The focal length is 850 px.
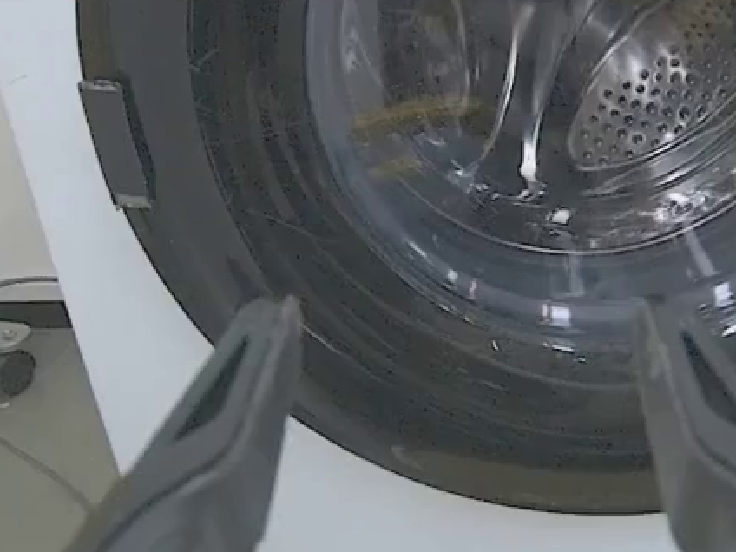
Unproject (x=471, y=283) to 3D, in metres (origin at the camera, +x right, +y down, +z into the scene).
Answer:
(0.058, 0.005, 0.490)

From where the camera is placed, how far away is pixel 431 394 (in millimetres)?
476

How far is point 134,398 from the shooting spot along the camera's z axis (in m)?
0.53

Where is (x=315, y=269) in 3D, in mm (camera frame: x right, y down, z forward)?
(-28, -3, 452)

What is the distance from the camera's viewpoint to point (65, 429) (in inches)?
39.70

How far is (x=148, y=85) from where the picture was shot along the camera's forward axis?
399 mm

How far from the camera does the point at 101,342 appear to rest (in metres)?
0.51

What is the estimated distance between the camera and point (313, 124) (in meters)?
0.44

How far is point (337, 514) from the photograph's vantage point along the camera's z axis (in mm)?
560

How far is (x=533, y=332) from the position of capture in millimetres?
483

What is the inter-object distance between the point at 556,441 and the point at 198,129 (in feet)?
0.83

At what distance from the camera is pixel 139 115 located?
405 mm

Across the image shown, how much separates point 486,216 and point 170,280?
17.3 cm

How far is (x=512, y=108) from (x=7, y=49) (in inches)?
9.87

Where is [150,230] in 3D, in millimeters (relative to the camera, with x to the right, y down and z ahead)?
(-107, -22, 433)
